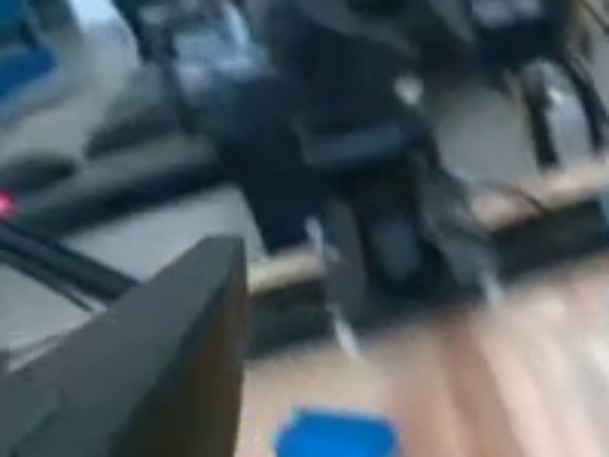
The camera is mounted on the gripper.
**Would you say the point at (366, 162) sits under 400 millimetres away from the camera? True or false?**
false

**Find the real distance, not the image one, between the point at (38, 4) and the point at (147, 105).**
3746 millimetres

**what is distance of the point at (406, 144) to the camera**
666 millimetres

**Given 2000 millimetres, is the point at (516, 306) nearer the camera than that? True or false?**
true

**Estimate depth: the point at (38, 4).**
4710 millimetres

